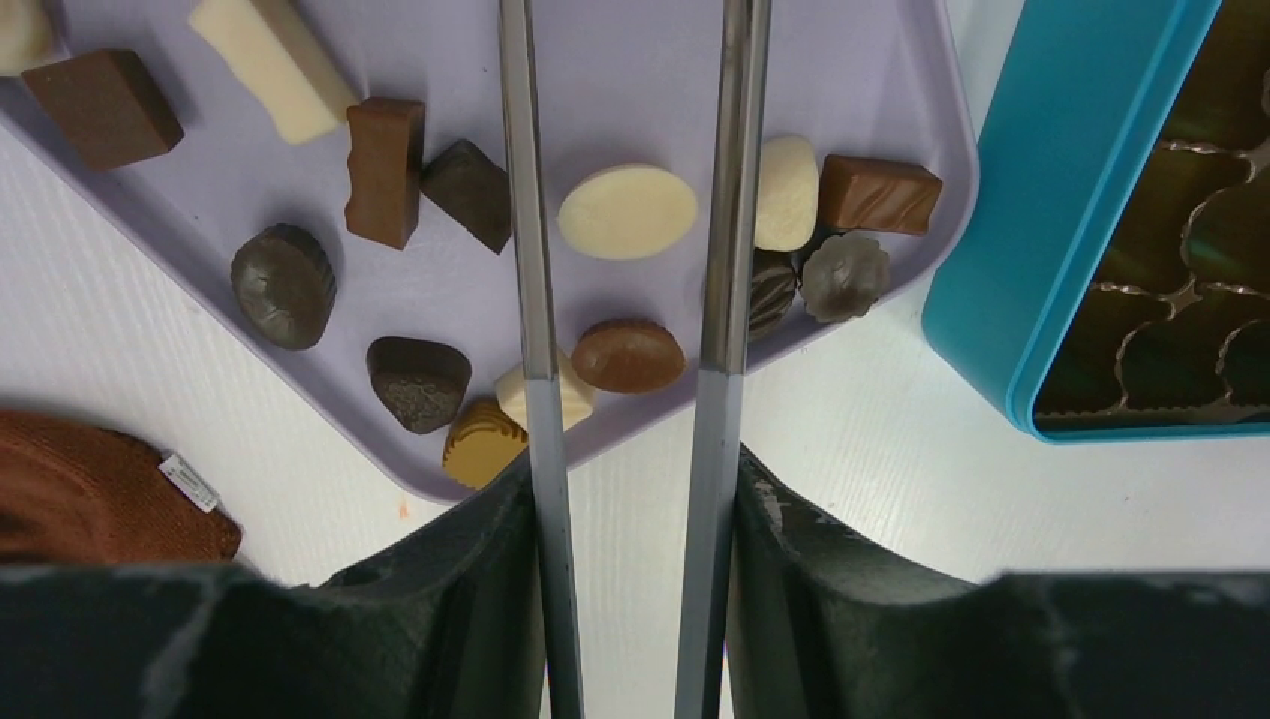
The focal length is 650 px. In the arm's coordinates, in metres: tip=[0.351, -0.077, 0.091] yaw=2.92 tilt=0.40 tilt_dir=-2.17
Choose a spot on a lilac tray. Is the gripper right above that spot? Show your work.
Lilac tray: pixel (866, 96)
Where the gripper would land: (606, 322)
Offset right in the picture: about 0.082 m
Offset up in the picture: about 0.063 m
Picture right, in the arm's axes = (cos(yaw), sin(yaw)) = (cos(2.92), sin(2.92)) = (-0.976, 0.220)
Picture up, in the arm's axes = (-sin(yaw), cos(yaw)) = (-0.220, -0.976)
Move = offset right * picture right + offset up * picture up = 0.082 * (-0.976, 0.220) + 0.063 * (-0.220, -0.976) = (-0.094, -0.043) m
Goal = tip + move = (0.351, -0.077) + (-0.094, -0.043) = (0.257, -0.120) m
Distance to move = sqrt((-0.094)^2 + (-0.043)^2) = 0.103 m
Lined up (within 0.02 m)? 0.103 >= 0.02, so no
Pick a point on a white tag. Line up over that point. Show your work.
White tag: pixel (174, 468)
Where the gripper would land: (606, 322)
Offset right in the picture: about -0.150 m
Offset up in the picture: about -0.050 m
Picture right, in the arm's axes = (cos(yaw), sin(yaw)) = (cos(2.92), sin(2.92)) = (-0.976, 0.220)
Picture up, in the arm's axes = (-sin(yaw), cos(yaw)) = (-0.220, -0.976)
Move = offset right * picture right + offset up * picture up = -0.150 * (-0.976, 0.220) + (-0.050) * (-0.220, -0.976) = (0.157, 0.016) m
Goal = tip + move = (0.351, -0.077) + (0.157, 0.016) = (0.508, -0.061) m
Distance to move = sqrt(0.157^2 + 0.016^2) = 0.158 m
Already lined up (within 0.02 m)? 0.158 >= 0.02, so no
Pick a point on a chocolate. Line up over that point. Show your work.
Chocolate: pixel (99, 96)
Where the gripper would land: (606, 322)
Offset right in the picture: about -0.116 m
Offset up in the picture: about 0.070 m
Picture right, in the arm's axes = (cos(yaw), sin(yaw)) = (cos(2.92), sin(2.92)) = (-0.976, 0.220)
Picture up, in the arm's axes = (-sin(yaw), cos(yaw)) = (-0.220, -0.976)
Move = offset right * picture right + offset up * picture up = -0.116 * (-0.976, 0.220) + 0.070 * (-0.220, -0.976) = (0.098, -0.094) m
Goal = tip + move = (0.351, -0.077) + (0.098, -0.094) = (0.449, -0.171) m
Distance to move = sqrt(0.098^2 + (-0.094)^2) = 0.136 m
Already lined up (within 0.02 m)? 0.136 >= 0.02, so no
